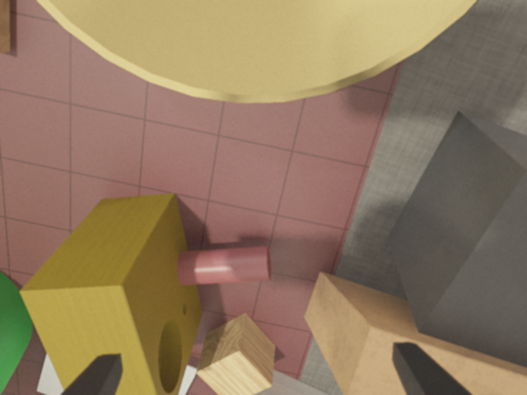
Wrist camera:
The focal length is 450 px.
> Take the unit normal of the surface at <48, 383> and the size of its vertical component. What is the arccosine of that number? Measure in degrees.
0
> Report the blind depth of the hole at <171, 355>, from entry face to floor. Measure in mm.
9
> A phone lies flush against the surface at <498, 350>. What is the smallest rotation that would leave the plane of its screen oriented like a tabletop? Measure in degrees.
0
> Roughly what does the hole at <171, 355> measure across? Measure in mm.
29
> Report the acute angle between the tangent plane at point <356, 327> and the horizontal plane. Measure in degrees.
90
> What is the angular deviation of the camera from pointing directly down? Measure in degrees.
27
